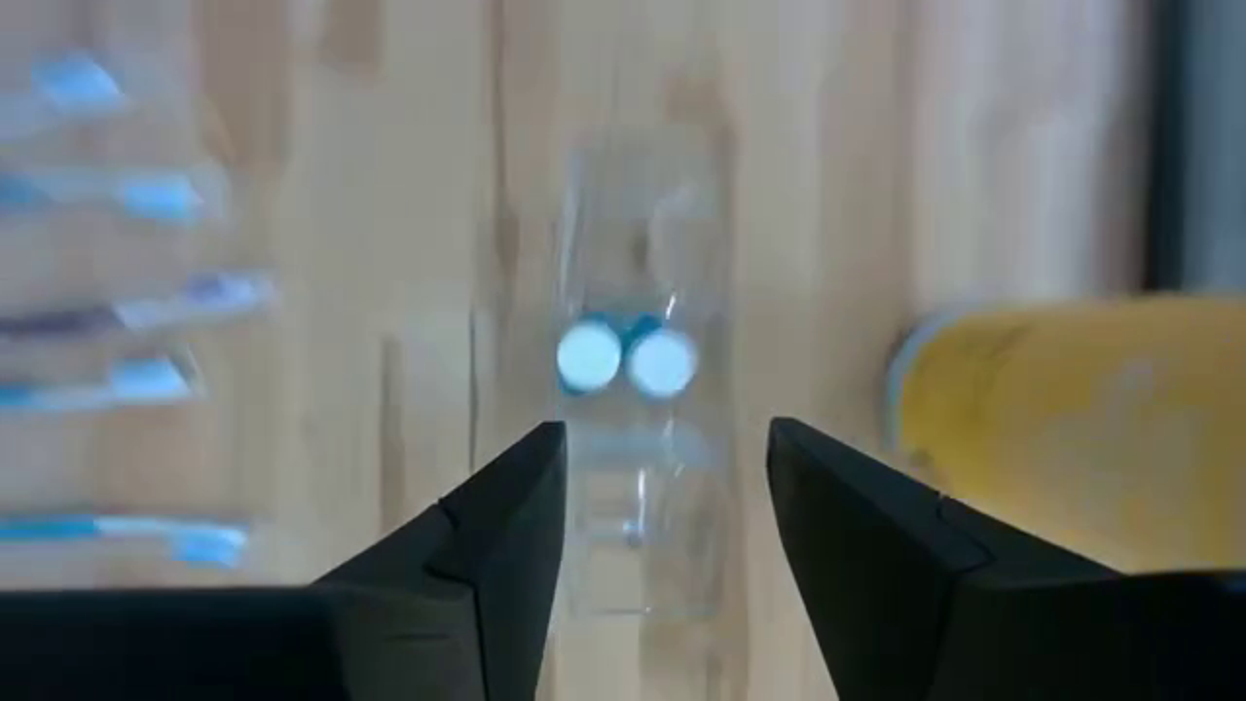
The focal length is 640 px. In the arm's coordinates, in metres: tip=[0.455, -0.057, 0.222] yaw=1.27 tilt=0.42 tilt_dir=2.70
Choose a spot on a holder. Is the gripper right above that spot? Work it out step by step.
Holder: at (643, 254)
Spot straight below the gripper: (614, 402)
Gap right in the picture ≈ 0.015 m
Gap up in the picture ≈ 0.077 m
Picture right, in the arm's axes = (cos(yaw), sin(yaw)) = (cos(1.27), sin(1.27)) = (0.296, 0.955)
Picture up, in the arm's axes = (-sin(yaw), cos(yaw)) = (-0.955, 0.296)
Move = gap right × picture right + gap up × picture up = 0.015 × (0.296, 0.955) + 0.077 × (-0.955, 0.296) = (-0.069, 0.037) m
New position = tip + move = (0.455, -0.057) + (-0.069, 0.037) = (0.386, -0.020) m
Length of the move = √((-0.069)² + 0.037²) = 0.078 m
Lined up (within 0.02 m)? 0.078 ≥ 0.02, so no
